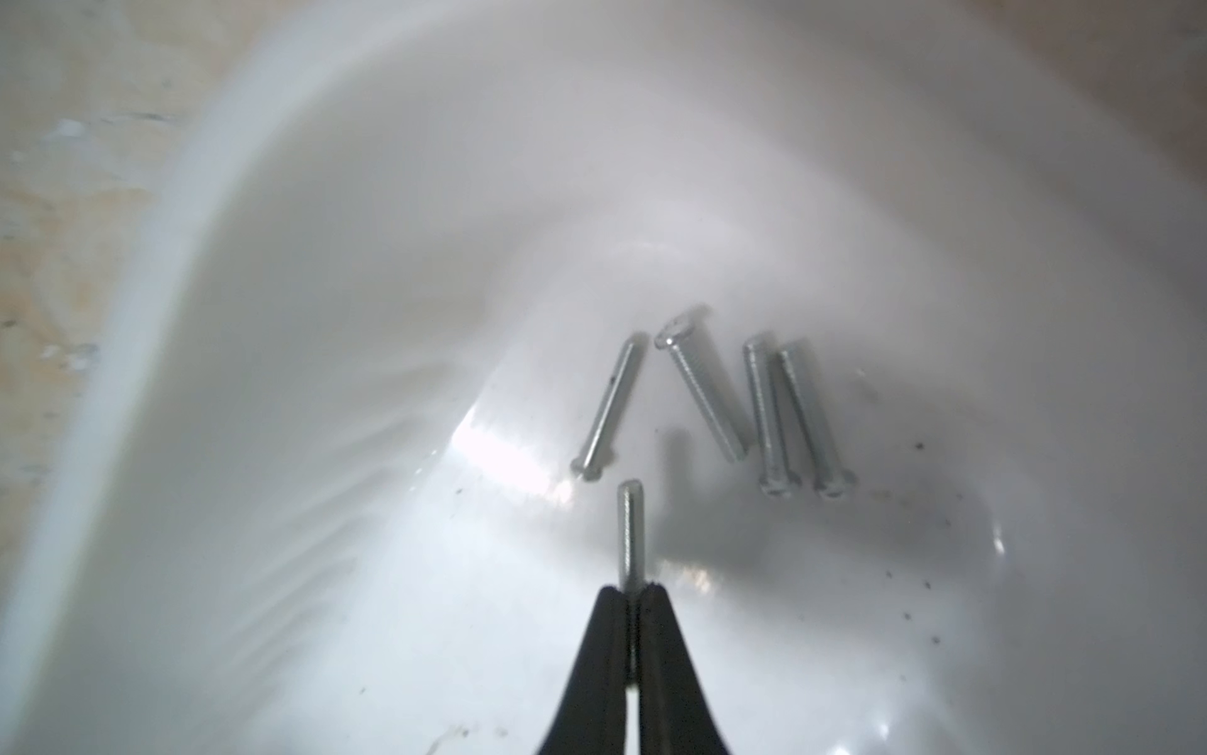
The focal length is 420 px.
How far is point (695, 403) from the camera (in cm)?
10.0
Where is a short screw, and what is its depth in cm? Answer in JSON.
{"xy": [672, 339], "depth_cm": 9.6}
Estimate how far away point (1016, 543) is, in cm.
9.9
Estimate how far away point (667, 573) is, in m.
0.109
